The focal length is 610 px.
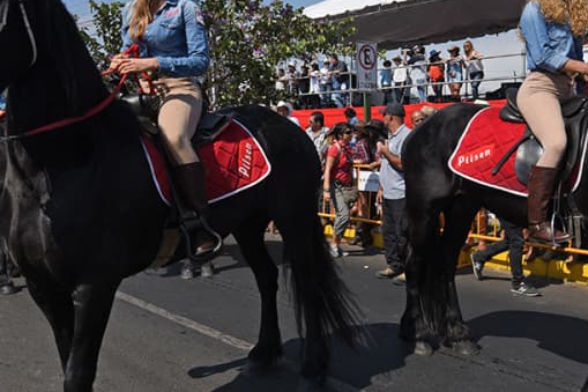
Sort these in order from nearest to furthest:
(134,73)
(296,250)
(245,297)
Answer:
(134,73) → (296,250) → (245,297)

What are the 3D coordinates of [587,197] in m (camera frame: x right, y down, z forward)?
(1.87, 0.01, 3.72)

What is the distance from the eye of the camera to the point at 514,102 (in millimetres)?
4194

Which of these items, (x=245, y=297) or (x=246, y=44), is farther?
(x=246, y=44)

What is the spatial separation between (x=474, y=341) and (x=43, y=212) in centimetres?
351

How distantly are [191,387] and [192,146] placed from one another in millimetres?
1784

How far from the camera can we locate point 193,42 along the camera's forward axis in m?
3.58

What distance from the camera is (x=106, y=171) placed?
10.3ft

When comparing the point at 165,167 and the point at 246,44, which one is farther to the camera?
the point at 246,44

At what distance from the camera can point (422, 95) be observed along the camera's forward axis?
1537cm

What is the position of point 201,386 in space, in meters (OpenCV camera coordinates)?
(-0.63, 1.33, 4.39)

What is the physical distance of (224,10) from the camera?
10288mm

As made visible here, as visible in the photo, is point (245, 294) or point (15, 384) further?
point (245, 294)

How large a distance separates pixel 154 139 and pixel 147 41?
613mm

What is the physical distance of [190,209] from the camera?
3552 millimetres

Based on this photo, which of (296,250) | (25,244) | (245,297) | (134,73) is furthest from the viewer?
(245,297)

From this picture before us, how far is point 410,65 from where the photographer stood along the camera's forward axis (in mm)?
15628

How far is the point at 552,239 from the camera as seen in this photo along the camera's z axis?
156 inches

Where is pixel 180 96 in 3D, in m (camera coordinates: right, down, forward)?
(-0.66, -0.59, 3.63)

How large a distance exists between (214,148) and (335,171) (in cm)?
556

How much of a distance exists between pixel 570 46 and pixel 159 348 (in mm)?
3945

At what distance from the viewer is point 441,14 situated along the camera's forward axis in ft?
52.3

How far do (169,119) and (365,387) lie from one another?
88.8 inches
